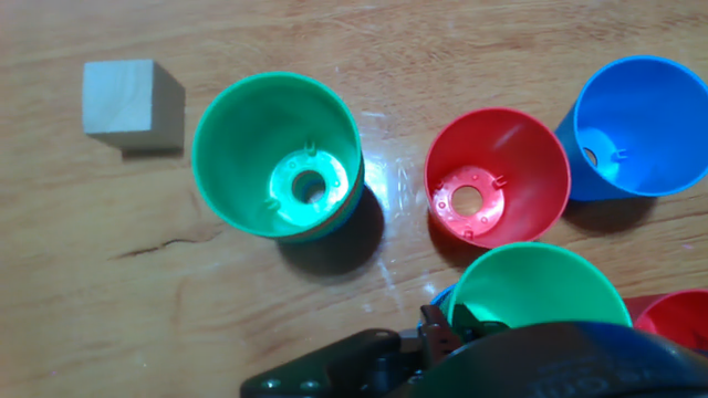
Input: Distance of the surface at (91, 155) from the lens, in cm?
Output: 37.7 cm
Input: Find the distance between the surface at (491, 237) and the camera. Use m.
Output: 0.341 m
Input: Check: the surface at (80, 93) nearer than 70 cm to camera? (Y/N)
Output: Y
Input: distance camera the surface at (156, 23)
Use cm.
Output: 38.8 cm
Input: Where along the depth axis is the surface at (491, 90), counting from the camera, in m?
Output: 0.367 m
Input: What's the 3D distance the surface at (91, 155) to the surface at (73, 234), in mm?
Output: 60 mm
